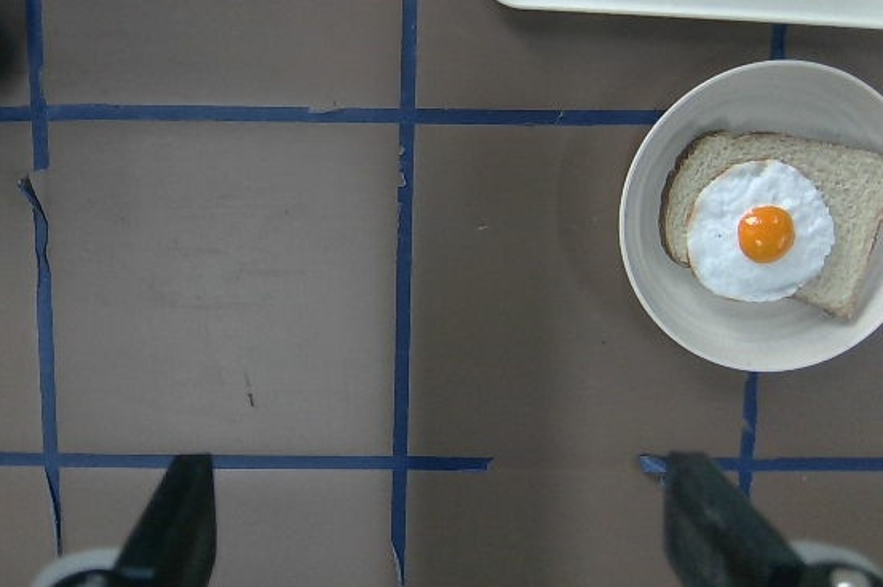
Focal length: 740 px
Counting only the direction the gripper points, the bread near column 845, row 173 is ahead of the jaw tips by 0.316m.
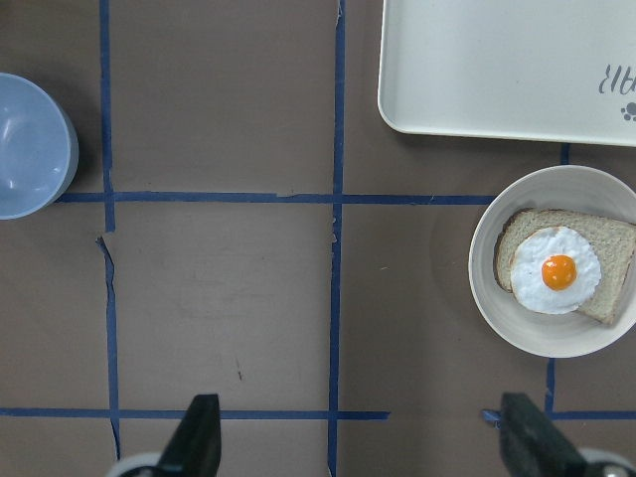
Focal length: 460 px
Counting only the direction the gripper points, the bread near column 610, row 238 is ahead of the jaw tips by 0.320m.
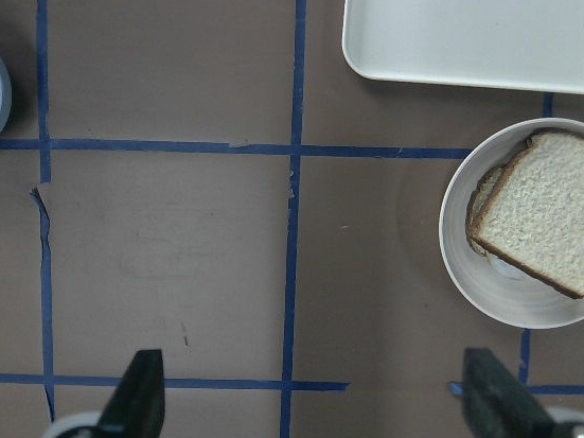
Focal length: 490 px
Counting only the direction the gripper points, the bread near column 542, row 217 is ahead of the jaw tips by 0.287m.
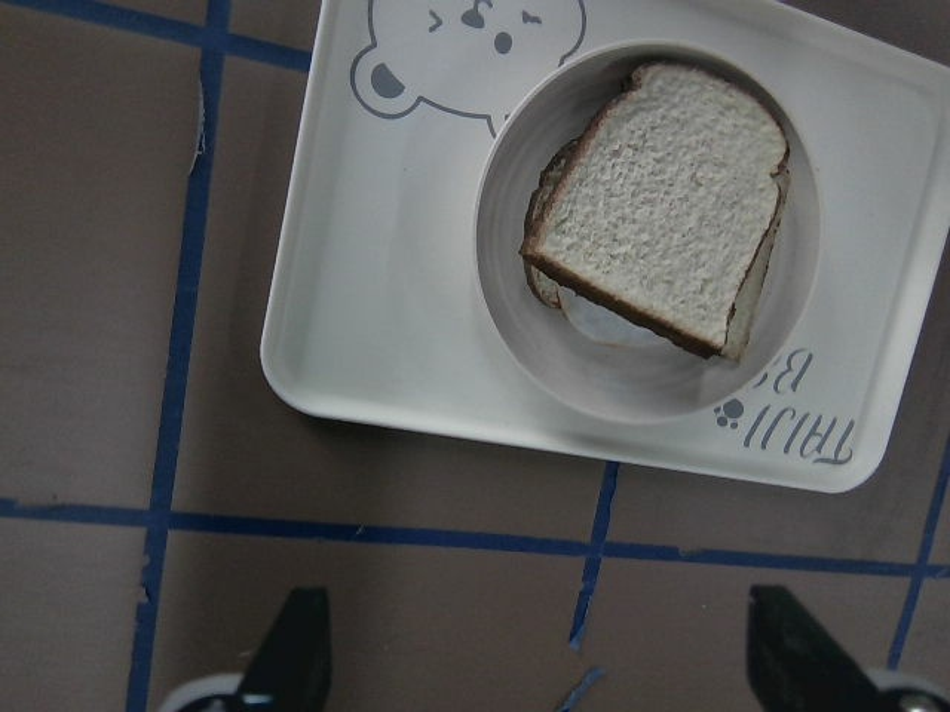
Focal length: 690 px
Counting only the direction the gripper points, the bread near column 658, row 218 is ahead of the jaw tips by 0.191m.
